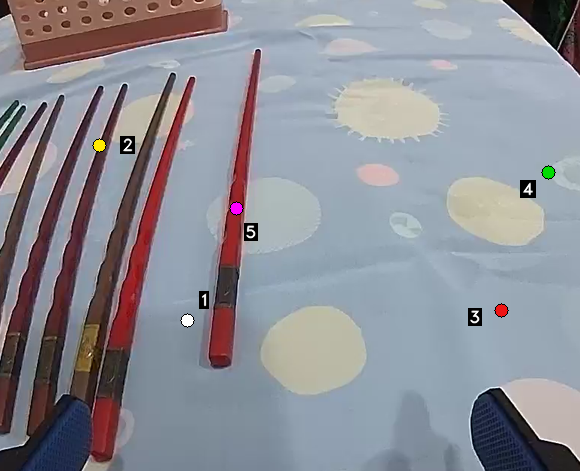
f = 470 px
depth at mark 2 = 0.246 m
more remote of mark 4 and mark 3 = Mark 4
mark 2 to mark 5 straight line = 0.102 m
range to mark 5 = 0.203 m
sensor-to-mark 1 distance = 0.166 m
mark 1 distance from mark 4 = 0.194 m
